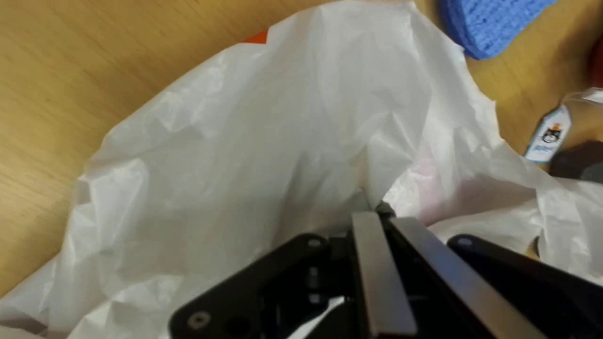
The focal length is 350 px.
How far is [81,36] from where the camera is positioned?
7.12 inches

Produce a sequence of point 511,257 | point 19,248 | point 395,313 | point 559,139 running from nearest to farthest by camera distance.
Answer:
point 395,313 → point 511,257 → point 19,248 → point 559,139

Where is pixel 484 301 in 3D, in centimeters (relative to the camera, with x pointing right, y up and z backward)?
(4.1, -2.9, -7.8)

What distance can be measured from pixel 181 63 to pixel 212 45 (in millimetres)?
21

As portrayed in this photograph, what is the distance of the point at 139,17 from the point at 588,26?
0.309 m

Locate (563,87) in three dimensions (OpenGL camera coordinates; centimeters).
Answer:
(20.9, 6.8, -27.7)

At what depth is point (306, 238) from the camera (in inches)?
4.51

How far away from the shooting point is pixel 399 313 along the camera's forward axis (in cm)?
7.4

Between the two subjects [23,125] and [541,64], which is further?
[541,64]

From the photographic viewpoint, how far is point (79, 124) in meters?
0.200

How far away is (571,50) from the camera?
26.4 cm

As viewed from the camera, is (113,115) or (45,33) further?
(113,115)

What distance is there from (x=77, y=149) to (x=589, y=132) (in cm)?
40.0

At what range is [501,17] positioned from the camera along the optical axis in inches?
8.47

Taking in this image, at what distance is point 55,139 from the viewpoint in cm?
20.0

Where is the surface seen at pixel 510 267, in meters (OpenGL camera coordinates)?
(0.059, -0.027, -0.098)

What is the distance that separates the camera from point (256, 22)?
0.199 meters

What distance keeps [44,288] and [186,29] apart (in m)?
0.198

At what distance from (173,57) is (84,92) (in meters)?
0.052

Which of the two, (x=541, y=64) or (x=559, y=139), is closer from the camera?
(x=541, y=64)

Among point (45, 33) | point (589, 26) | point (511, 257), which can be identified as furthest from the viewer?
point (589, 26)

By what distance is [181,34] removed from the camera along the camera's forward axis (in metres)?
0.192

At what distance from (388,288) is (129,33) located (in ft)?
0.604
